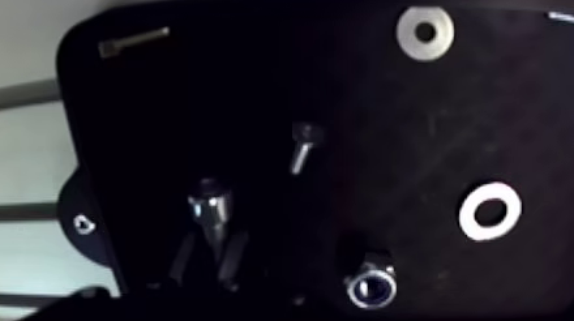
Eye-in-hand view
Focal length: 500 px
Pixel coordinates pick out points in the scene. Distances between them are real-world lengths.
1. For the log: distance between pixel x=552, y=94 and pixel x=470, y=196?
47 millimetres
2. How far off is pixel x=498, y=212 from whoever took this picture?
172 millimetres
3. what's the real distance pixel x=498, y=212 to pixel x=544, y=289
50 millimetres
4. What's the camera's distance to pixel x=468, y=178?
167 millimetres
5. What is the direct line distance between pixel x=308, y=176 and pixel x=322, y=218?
17 millimetres
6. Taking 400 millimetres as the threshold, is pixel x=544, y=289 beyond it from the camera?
No
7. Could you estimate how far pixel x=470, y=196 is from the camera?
168 millimetres
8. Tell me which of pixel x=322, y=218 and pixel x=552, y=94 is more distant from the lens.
Pixel x=322, y=218
